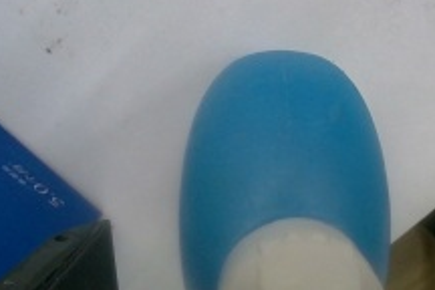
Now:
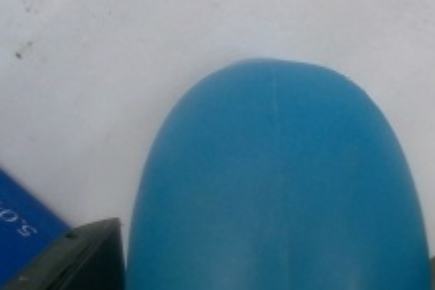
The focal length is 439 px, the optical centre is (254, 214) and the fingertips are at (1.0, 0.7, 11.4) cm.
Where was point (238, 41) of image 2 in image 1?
[241, 41]
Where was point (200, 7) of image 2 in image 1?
[208, 11]
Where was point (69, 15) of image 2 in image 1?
[94, 16]
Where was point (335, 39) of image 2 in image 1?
[323, 40]
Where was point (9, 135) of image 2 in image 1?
[38, 121]
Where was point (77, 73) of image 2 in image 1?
[100, 67]
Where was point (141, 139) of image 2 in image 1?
[156, 126]
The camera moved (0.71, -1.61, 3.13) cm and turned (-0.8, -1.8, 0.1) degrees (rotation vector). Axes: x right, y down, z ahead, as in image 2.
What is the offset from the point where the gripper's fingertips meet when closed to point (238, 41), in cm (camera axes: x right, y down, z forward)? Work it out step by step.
Same point in image 1: (241, 41)
Lens distortion: small
With the camera's turn undone = (241, 41) rotated by (0.8, 1.8, -0.1) degrees = (254, 34)
Disparity in x = 254 - 238 = 16 px
Pixels from centre = 254 - 254 = 0 px
Depth = (focal length * move right - pixels from centre * move ahead) / disparity = (439 * 0.71 - 0 * 3.13) / 16 = (311.69 - 0) / 16 = 311.69 / 16 = 19.5 cm
Right of the camera = (x - centre x) * depth / focal length = (238 - 254) * 19.5 / 439 = -0.7 cm
Down from the camera = (y - centre y) * depth / focal length = (41 - 214) * 19.5 / 439 = -7.7 cm
From the fingertips = (right, down, depth) - fingertips = (-0.7, -7.7, 19.5) - (1.0, 0.7, 11.4) = (-1.7, -8.4, 8.1) cm
If I closed now, would that point be between the fingertips? no
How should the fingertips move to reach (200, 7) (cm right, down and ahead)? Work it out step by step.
Same point in image 1: (208, 11)
Lens distortion: small
With the camera's turn undone = (208, 11) rotated by (0.8, 1.8, -0.1) degrees = (221, 4)
Disparity in x = 221 - 200 = 21 px
Pixels from centre = 221 - 254 = -33 px
Depth = (focal length * move right - pixels from centre * move ahead) / disparity = (439 * 0.71 - (-33) * 3.13) / 21 = (311.69 - (-103.29)) / 21 = 414.98 / 21 = 19.8 cm
Right of the camera = (x - centre x) * depth / focal length = (200 - 254) * 19.8 / 439 = -2.4 cm
Down from the camera = (y - centre y) * depth / focal length = (7 - 214) * 19.8 / 439 = -9.3 cm
From the fingertips = (right, down, depth) - fingertips = (-2.4, -9.3, 19.8) - (1.0, 0.7, 11.4) = (-3.4, -10.0, 8.4) cm
If I closed now, would that point be between the fingertips? no
